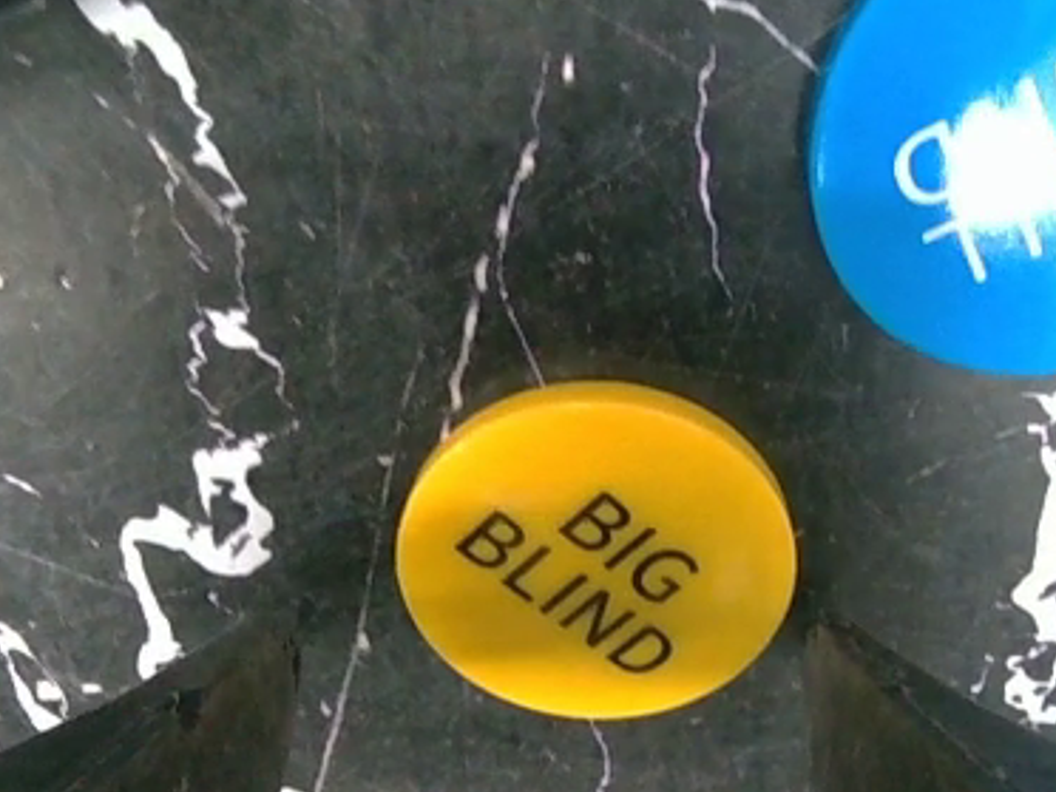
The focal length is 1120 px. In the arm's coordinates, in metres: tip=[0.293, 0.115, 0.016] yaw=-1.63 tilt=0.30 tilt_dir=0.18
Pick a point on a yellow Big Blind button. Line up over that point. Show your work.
Yellow Big Blind button: at (594, 546)
Spot straight below the gripper: (543, 641)
Error right in the image ~ 0.006 m
Error up in the image ~ 0.017 m
Image right, in the arm's axes = (cos(yaw), sin(yaw)) = (cos(-1.63), sin(-1.63)) = (-0.059, -0.998)
Image up, in the arm's axes = (-sin(yaw), cos(yaw)) = (0.998, -0.059)
Move = error right * image right + error up * image up = 0.006 * (-0.059, -0.998) + 0.017 * (0.998, -0.059) = (0.017, -0.007) m
Goal = tip + move = (0.293, 0.115) + (0.017, -0.007) = (0.310, 0.108) m
Length of the move = sqrt(0.017**2 + (-0.007)**2) = 0.018 m
Lined up before moving (within 0.02 m)? 0.018 < 0.02, so yes
